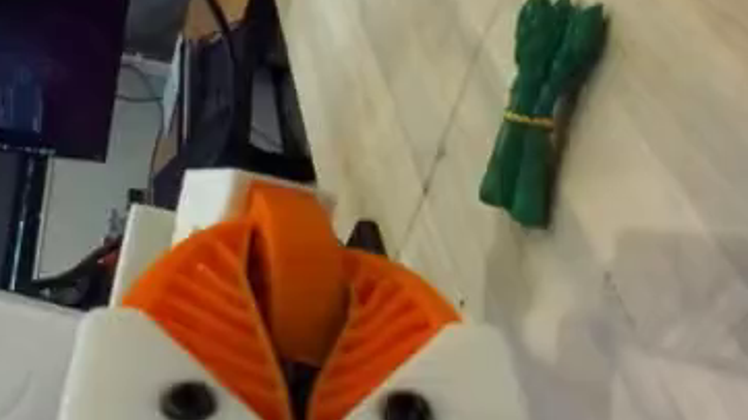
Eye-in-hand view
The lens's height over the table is twenty-one centimetres.
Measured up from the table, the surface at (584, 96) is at zero centimetres.
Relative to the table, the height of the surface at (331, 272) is sixteen centimetres.
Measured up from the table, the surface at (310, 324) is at sixteen centimetres.
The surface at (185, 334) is nineteen centimetres above the table.
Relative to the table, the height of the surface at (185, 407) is nineteen centimetres.
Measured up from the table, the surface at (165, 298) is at nineteen centimetres.
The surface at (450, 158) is zero centimetres above the table.
